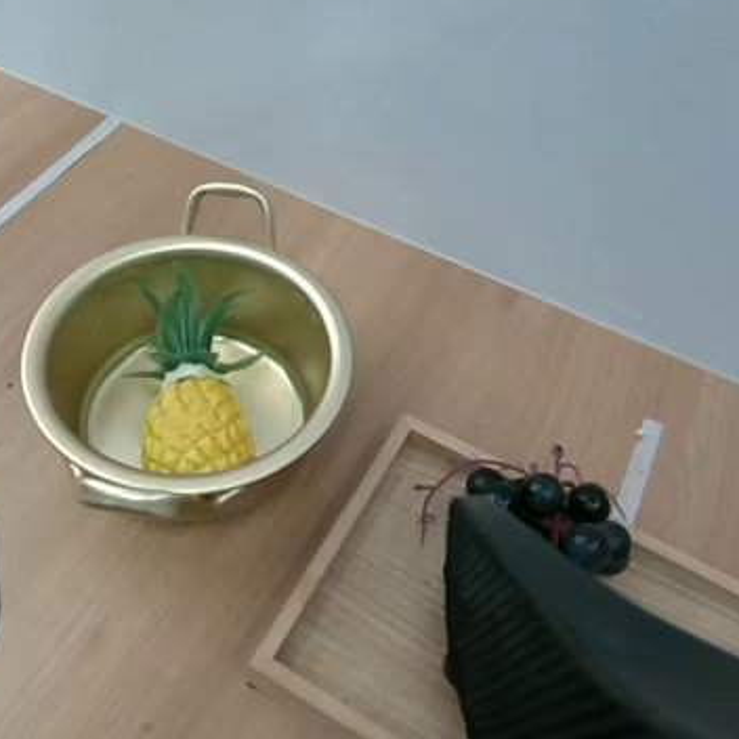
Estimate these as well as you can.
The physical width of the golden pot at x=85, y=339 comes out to 0.161 metres.
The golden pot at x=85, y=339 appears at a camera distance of 0.451 metres.
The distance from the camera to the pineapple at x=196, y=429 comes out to 0.399 metres.
